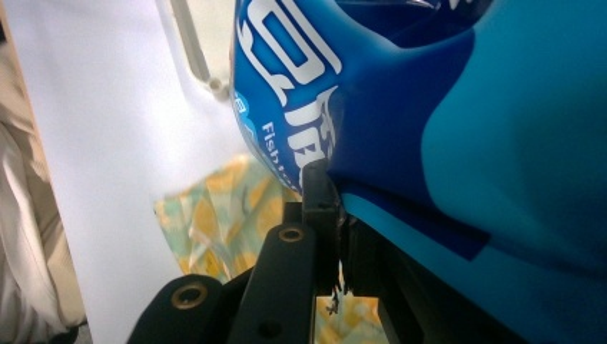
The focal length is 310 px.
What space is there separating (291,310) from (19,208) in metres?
0.450

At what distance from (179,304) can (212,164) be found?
0.312m

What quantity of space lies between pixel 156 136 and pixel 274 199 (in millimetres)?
158

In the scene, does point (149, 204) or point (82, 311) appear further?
point (82, 311)

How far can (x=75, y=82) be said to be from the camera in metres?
0.346

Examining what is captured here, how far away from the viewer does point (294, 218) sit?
90 mm

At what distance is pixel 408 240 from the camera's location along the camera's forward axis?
0.221ft

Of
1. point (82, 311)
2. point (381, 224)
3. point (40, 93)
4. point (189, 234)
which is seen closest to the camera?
point (381, 224)

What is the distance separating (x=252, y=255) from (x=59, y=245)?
0.254 meters

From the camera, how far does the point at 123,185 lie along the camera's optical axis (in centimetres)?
34.3

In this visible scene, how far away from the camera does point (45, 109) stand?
0.340m

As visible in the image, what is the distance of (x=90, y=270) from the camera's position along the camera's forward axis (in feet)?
1.093

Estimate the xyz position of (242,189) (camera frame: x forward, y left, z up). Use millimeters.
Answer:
(276, 53, -16)

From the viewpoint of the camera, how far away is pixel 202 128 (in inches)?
14.00

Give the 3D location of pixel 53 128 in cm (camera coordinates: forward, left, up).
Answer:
(34.0, 27.4, 4.8)

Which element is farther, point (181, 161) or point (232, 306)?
point (181, 161)

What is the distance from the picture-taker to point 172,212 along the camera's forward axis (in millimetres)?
320

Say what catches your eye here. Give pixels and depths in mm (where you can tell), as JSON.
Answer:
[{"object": "bag", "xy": [444, 122]}, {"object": "cloth", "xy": [215, 215], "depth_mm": 269}]
